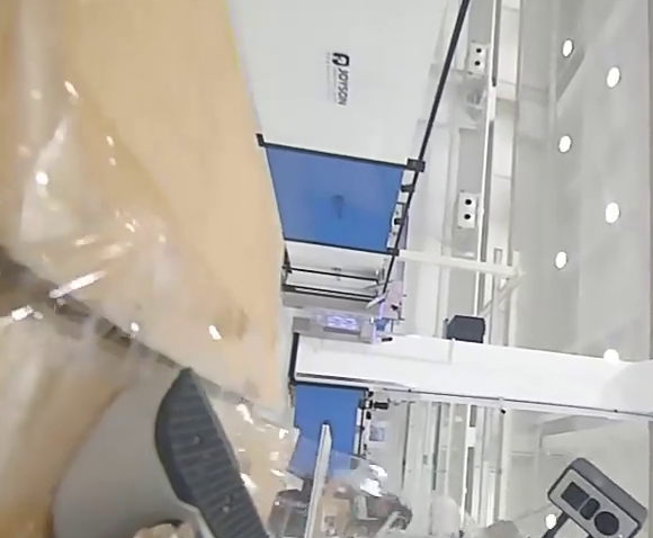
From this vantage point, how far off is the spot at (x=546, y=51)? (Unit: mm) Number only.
7948
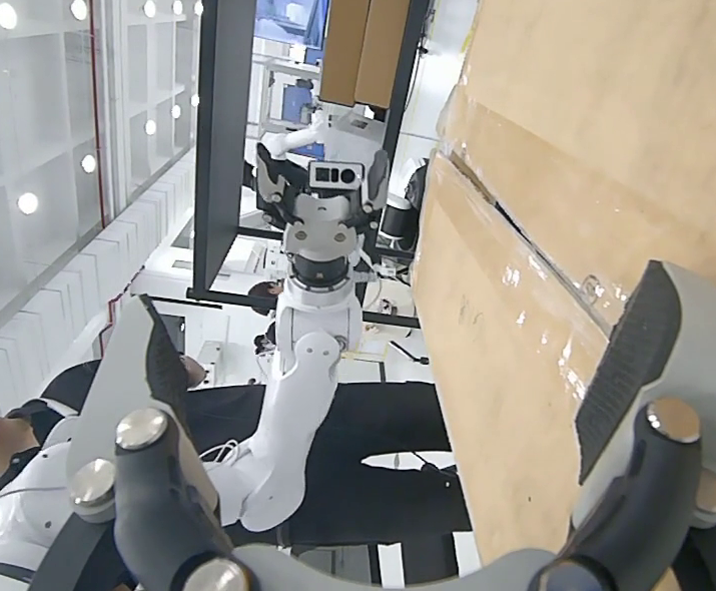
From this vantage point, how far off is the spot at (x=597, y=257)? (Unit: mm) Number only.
131
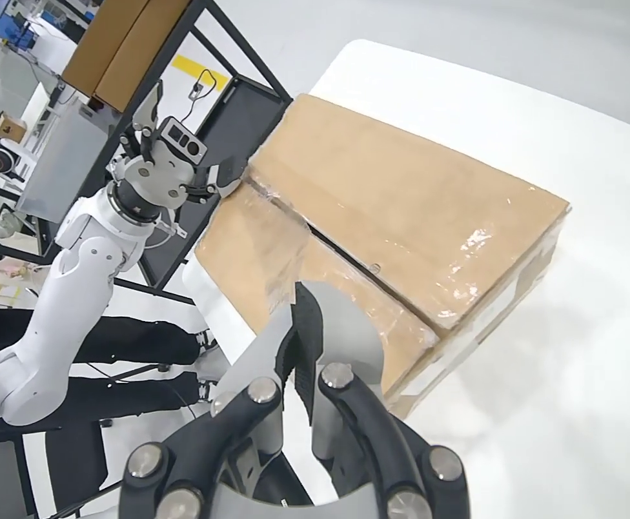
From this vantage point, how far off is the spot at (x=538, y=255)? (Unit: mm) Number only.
238
